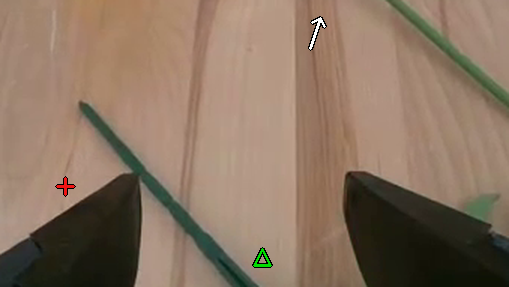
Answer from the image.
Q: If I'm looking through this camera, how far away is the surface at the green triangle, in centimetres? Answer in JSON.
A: {"result_cm": 19}
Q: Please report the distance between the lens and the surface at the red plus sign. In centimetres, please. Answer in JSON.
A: {"result_cm": 19}
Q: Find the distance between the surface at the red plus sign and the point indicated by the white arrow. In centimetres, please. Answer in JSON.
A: {"result_cm": 14}
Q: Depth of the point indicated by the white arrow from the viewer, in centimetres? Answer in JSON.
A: {"result_cm": 24}
